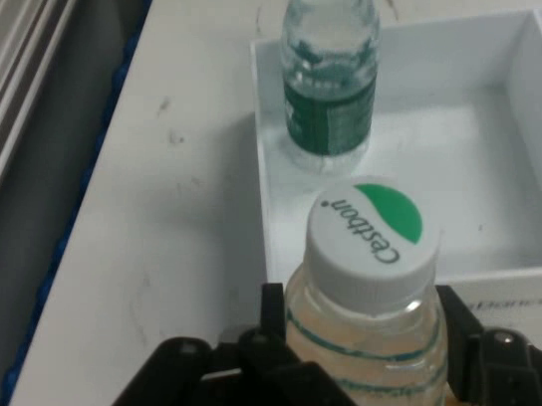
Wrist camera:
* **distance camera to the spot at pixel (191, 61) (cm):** 53
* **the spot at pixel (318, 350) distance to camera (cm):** 16
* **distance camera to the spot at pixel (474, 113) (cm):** 47
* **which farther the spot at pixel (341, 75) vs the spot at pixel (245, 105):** spot at pixel (245, 105)
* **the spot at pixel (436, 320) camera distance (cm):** 16
